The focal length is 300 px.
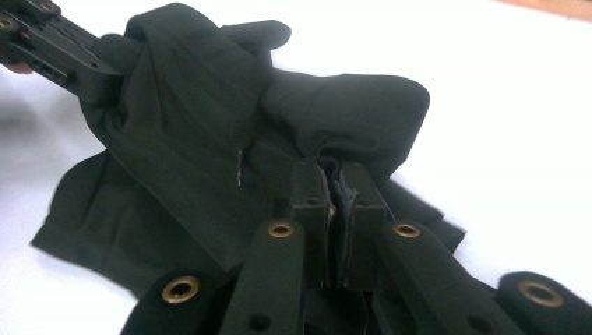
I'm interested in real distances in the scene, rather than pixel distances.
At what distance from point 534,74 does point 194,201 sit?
0.283m

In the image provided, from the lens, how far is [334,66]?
274 mm

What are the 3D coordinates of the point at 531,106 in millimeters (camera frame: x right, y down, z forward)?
(178, -46, 227)

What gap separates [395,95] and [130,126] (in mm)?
130

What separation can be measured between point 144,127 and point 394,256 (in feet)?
0.464

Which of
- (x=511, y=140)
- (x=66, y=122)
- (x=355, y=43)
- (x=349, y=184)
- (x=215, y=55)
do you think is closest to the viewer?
(x=349, y=184)

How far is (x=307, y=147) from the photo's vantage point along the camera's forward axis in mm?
122

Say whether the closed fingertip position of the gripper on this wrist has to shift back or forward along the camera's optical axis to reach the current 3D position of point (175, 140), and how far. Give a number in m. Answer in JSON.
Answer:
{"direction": "forward", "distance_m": 0.040}

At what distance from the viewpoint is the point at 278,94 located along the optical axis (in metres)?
0.133

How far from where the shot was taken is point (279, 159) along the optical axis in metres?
0.128

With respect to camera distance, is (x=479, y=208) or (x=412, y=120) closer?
(x=412, y=120)

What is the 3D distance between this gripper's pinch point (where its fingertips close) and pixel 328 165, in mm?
10

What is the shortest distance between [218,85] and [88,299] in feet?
0.437

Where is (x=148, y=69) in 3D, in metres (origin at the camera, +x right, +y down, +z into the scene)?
(-0.075, -0.051, 0.154)

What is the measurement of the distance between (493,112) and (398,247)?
0.695ft

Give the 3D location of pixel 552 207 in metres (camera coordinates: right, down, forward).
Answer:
(0.150, 0.023, 0.175)

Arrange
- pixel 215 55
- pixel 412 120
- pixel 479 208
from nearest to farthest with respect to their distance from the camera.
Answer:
pixel 412 120, pixel 215 55, pixel 479 208

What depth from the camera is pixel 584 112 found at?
0.720 ft

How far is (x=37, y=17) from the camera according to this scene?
14.6cm

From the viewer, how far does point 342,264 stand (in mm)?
81

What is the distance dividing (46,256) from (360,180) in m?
0.194

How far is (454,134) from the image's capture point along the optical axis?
0.214 m

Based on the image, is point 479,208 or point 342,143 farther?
point 479,208

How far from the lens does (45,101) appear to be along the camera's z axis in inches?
10.62

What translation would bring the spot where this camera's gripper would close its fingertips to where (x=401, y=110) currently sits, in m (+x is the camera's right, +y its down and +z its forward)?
(0.031, -0.030, 0.001)

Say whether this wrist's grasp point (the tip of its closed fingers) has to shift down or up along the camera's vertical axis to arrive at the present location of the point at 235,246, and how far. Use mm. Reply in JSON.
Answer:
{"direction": "down", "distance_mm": 25}

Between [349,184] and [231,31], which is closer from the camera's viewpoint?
[349,184]
